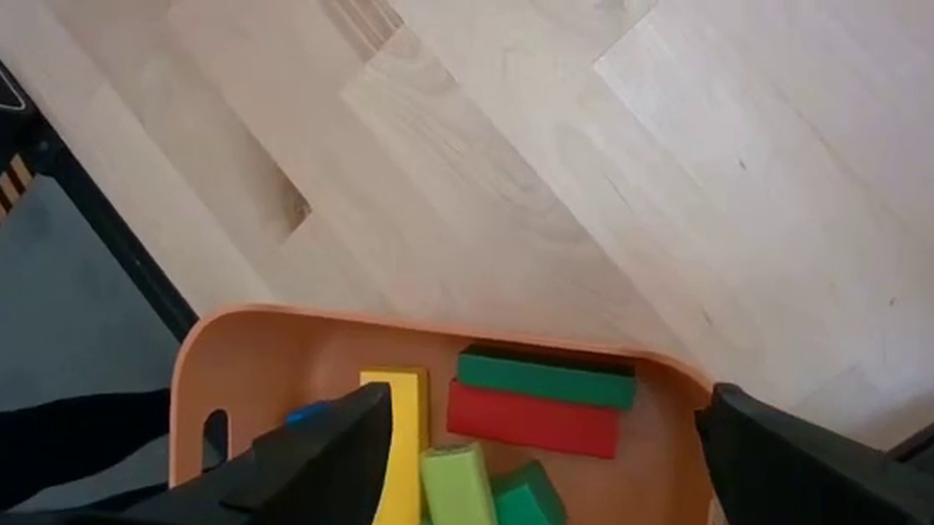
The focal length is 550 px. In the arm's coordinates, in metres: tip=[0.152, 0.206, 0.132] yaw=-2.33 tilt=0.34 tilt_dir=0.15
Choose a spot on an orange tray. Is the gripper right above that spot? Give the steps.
Orange tray: at (262, 362)
Spot straight below the gripper: (611, 304)
Gap right in the image: about -0.147 m
Gap up in the image: about -0.025 m
Image right, in the arm's axes = (cos(yaw), sin(yaw)) = (cos(-2.33), sin(-2.33)) = (-0.688, -0.725)
Image up, in the arm's axes = (-sin(yaw), cos(yaw)) = (0.725, -0.688)
Move = gap right * image right + gap up * image up = -0.147 * (-0.688, -0.725) + (-0.025) * (0.725, -0.688) = (0.083, 0.124) m
Target = tip + move = (0.152, 0.206) + (0.083, 0.124) = (0.235, 0.330) m
Length of the move = sqrt(0.083^2 + 0.124^2) = 0.149 m
Lined up (within 0.02 m)? 0.149 >= 0.02, so no
